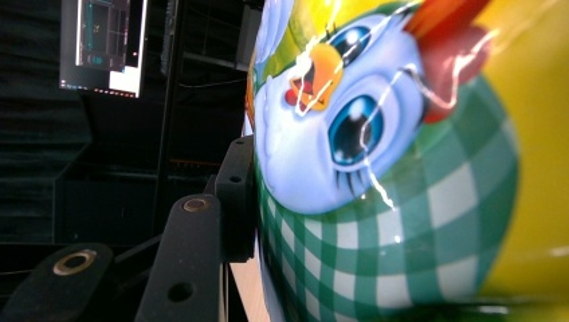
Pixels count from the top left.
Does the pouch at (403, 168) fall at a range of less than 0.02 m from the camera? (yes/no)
No
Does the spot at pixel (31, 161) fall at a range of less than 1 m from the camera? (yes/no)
No
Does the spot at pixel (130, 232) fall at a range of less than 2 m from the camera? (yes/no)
Yes
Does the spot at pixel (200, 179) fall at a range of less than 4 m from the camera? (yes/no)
Yes
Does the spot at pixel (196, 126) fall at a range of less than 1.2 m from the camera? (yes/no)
No
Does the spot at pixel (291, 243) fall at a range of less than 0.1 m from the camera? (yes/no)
Yes
